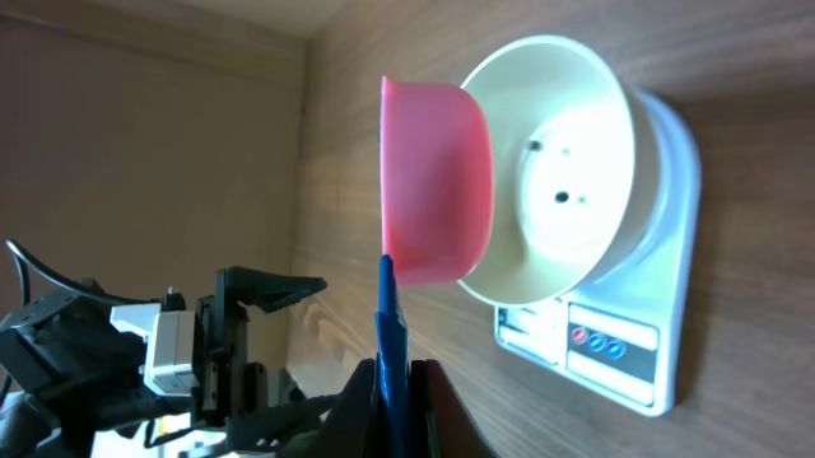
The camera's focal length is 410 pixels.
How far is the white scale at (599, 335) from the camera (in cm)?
28.6
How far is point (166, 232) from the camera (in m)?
0.849
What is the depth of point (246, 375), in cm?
33.5
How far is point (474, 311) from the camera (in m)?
0.435
